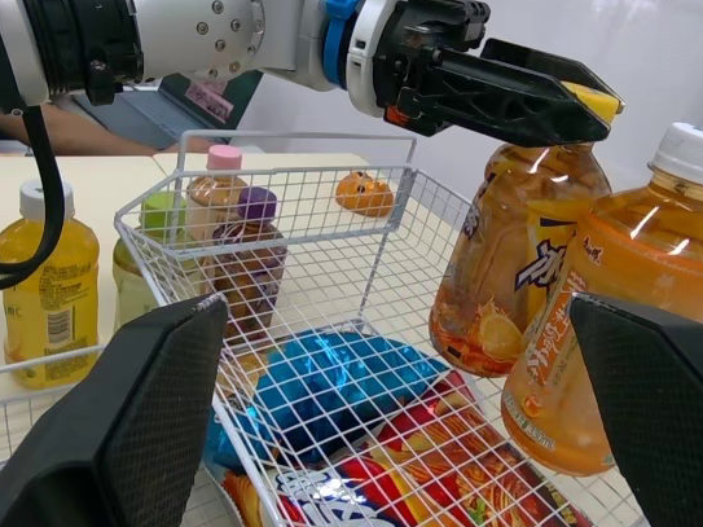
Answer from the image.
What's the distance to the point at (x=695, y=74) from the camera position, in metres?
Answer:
0.667
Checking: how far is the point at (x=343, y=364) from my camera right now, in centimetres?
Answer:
33.7
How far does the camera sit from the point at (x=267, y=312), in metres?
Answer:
0.428
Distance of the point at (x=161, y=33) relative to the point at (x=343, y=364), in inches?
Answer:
8.6
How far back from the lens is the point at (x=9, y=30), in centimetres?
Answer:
19.3
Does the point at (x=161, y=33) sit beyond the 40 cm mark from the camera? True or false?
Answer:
false
